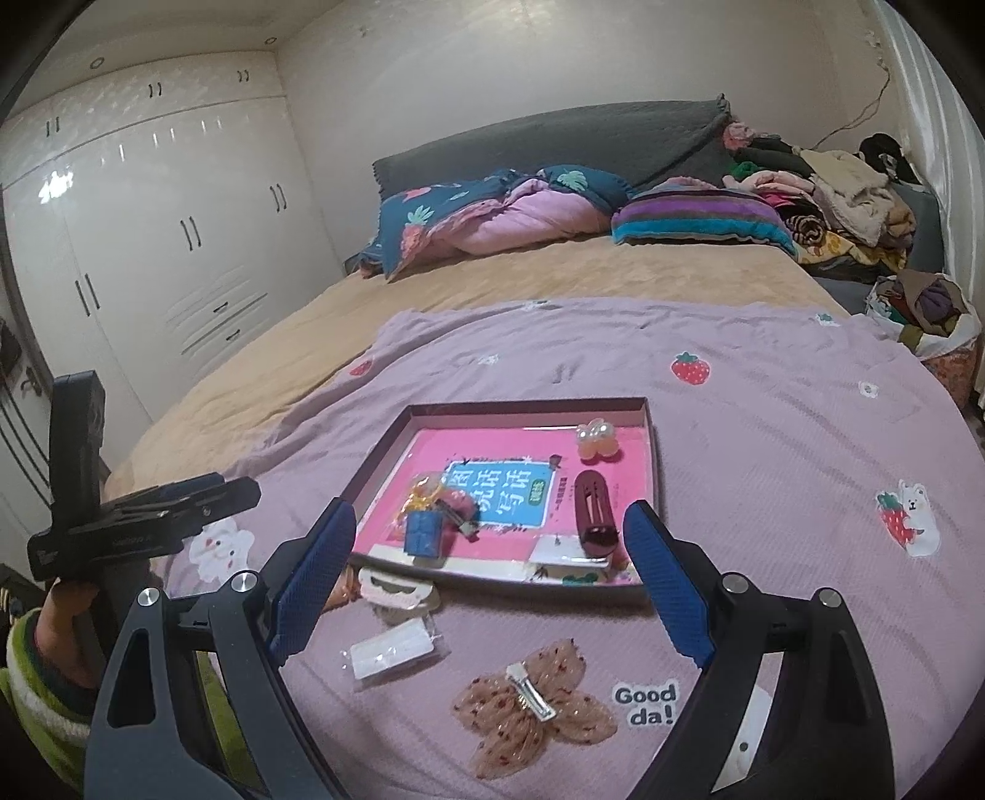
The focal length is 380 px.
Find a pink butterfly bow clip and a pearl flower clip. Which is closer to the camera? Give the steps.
Pink butterfly bow clip: pixel (534, 708), depth: about 17.7 cm
Pearl flower clip: pixel (595, 439), depth: about 37.3 cm
Compare the depths: 17.7 < 37.3
Closer to the camera: pink butterfly bow clip
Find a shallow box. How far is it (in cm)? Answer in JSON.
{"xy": [652, 467], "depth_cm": 31.8}
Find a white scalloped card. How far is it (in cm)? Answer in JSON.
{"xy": [396, 588], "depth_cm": 29.1}
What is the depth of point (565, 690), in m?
0.192
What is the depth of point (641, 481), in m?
0.344
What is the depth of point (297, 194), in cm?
230.2
